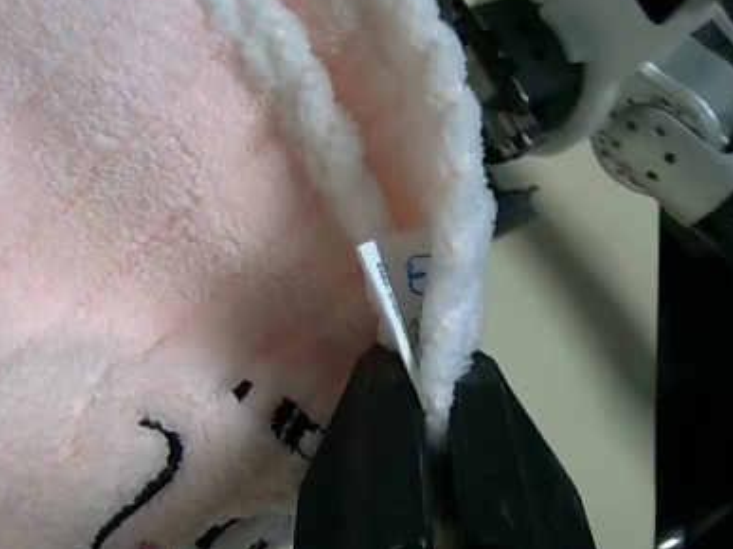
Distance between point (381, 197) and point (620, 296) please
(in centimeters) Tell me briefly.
approx 28 centimeters
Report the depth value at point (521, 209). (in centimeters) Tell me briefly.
About 39 centimeters.
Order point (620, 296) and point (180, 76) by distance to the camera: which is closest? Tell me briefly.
Point (180, 76) is nearer.
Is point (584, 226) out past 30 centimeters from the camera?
yes
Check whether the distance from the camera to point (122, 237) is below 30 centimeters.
yes
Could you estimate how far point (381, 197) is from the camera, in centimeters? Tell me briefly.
It's about 17 centimeters away.
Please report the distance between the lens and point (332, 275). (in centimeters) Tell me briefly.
Roughly 17 centimeters.
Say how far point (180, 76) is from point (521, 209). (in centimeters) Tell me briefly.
Around 25 centimeters.
